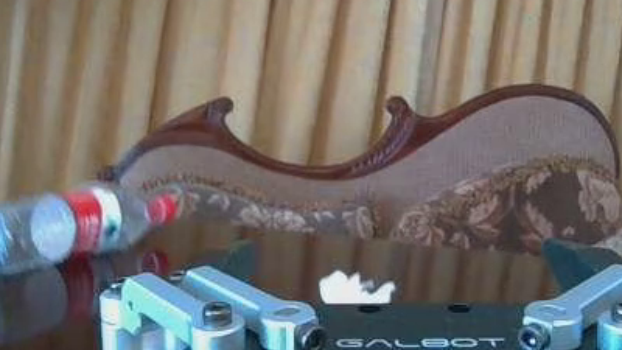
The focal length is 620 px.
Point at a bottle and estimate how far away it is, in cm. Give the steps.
Pixel: (66, 224)
Opposite edges: (71, 192), (85, 254)
Size in the image = √((85 − 71)² + (254 − 192)²) = 64 px
Real size ≈ 6.1 cm
Distance from the camera = focal length × real size ÷ size in the image = 620 × 6.1 ÷ 64 = 59.1 cm
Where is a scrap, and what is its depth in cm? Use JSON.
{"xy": [356, 288], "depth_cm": 54.0}
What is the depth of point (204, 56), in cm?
244.3
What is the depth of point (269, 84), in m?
2.468
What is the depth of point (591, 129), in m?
2.074
